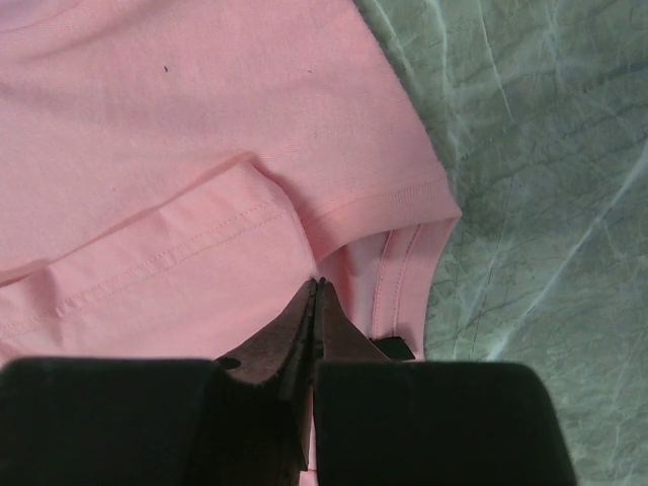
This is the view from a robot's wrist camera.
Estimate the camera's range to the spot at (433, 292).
About 6.7in from the camera.

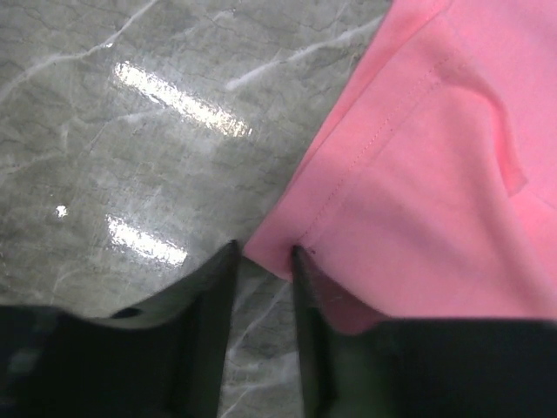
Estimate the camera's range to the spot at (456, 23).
About 5.7in from the camera.

